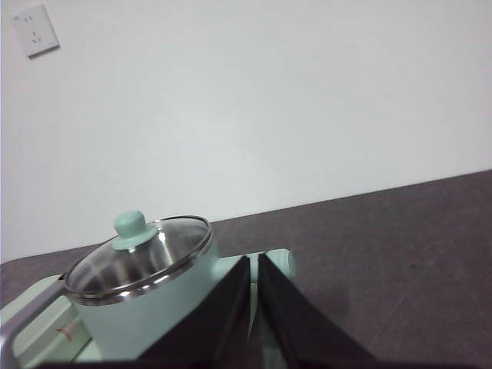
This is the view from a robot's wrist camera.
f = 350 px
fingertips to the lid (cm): 26
